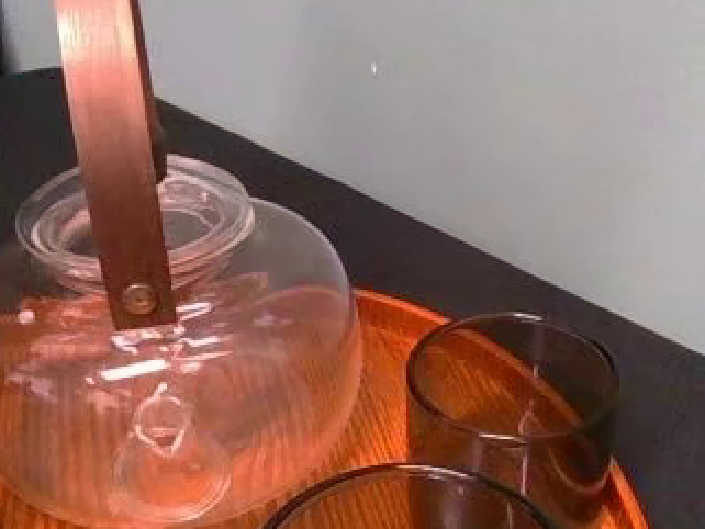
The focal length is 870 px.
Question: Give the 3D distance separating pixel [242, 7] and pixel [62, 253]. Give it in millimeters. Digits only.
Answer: 368

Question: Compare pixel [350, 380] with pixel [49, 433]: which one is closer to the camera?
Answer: pixel [49, 433]

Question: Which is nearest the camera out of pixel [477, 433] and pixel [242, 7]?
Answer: pixel [477, 433]

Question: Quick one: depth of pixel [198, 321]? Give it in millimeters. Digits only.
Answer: 266

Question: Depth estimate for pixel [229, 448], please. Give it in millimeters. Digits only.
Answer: 269

